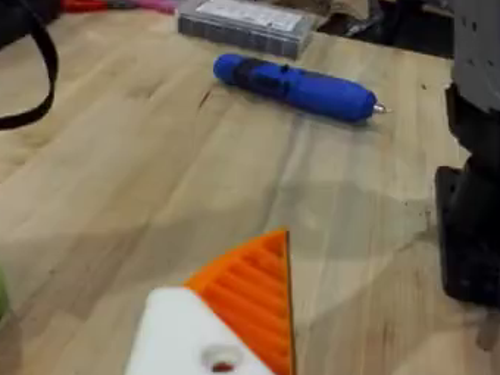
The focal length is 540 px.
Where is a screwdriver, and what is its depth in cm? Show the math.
Position in the image: (299, 88)
Endpoints: (293, 106), (303, 69)
Span in pixels = √((303 - 293)² + (106 - 69)²) = 38 px
Physical span ≈ 4.5 cm
Distance = focal length · physical span / span in pixels = 540 · 4.5 / 38 = 63.9 cm
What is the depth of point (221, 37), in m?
0.79
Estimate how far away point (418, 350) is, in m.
0.38
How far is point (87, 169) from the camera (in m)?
0.49
